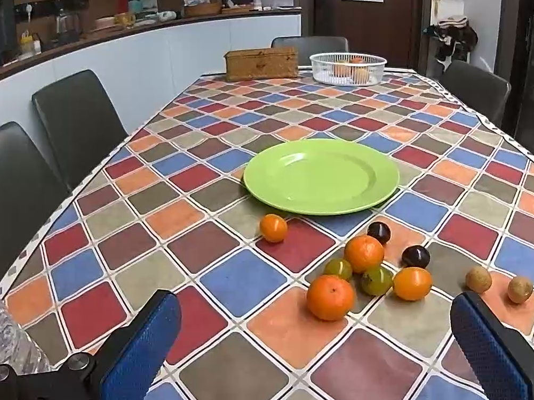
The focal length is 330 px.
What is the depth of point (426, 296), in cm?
29.4
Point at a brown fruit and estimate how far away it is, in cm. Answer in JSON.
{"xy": [519, 288], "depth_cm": 26.9}
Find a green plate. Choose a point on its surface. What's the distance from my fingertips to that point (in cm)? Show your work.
Where the fingertips would meet: pixel (315, 286), depth ≈ 13.1 cm
Green plate: pixel (309, 176), depth ≈ 48.3 cm
Forward = object depth - fingertip depth = 48.3 - 13.1 = 35.2 cm
Right of the fingertips ≈ -1.0 cm
Down from the fingertips ≈ -7.1 cm
Distance = √(forward² + right² + down²) = √(35.2² + (-1.0)² + (-7.1)²) = 35.9 cm
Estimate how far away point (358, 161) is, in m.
0.51
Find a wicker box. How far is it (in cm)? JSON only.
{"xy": [270, 63], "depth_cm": 105.6}
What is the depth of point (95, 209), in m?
0.42
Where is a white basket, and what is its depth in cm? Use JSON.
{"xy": [333, 67], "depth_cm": 95.8}
